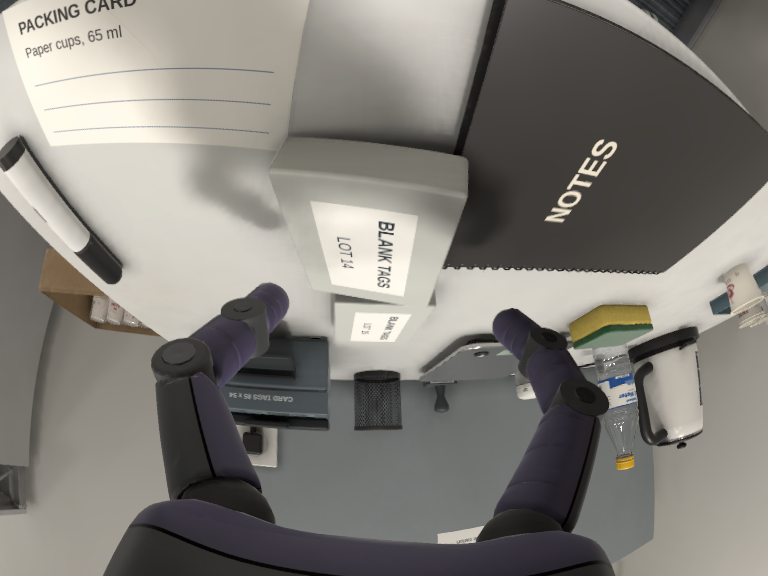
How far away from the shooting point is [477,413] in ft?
1.965

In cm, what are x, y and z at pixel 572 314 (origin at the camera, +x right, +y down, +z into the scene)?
(20.6, 2.9, 31.1)

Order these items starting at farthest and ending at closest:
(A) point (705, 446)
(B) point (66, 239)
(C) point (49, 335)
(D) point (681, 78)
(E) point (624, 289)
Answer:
1. (C) point (49, 335)
2. (A) point (705, 446)
3. (E) point (624, 289)
4. (B) point (66, 239)
5. (D) point (681, 78)

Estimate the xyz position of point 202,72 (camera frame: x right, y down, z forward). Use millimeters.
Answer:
(-62, -73, 81)

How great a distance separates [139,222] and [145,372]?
0.876m

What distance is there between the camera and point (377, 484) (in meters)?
0.514

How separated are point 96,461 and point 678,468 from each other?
1765 millimetres

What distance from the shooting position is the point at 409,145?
121mm

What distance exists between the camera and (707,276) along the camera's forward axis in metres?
0.234

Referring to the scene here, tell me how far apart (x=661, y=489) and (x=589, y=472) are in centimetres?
117.5

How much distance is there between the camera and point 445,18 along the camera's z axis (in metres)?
0.072

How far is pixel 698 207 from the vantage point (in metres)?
0.123

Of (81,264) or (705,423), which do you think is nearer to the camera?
(81,264)

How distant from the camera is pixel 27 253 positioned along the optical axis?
0.581m

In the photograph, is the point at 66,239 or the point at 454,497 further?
the point at 454,497

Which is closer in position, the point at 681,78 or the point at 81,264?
the point at 681,78

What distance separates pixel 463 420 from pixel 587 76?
61.9 centimetres

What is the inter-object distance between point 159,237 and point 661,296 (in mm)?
477

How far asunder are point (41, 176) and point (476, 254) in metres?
0.250

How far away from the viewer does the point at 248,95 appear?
9.3 centimetres

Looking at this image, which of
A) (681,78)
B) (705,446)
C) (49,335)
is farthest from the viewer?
(49,335)

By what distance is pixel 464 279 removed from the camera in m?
0.229

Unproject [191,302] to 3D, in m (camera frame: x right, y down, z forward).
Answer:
(-0.173, 0.013, 0.255)
